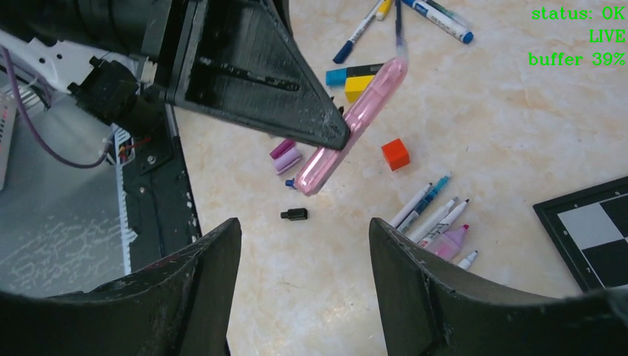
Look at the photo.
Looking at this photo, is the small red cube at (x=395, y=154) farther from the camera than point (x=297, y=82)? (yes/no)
Yes

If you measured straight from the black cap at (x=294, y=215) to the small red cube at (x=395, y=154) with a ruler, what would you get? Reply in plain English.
Best guess: 146 mm.

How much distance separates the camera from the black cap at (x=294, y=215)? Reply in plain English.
Approximately 407 mm.

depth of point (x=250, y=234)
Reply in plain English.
430 mm, roughly.

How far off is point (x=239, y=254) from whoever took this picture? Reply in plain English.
141 mm from the camera.

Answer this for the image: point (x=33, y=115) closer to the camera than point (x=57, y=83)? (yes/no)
No

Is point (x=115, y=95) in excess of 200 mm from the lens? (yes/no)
Yes

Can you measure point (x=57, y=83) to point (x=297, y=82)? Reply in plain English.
Just about 435 mm.

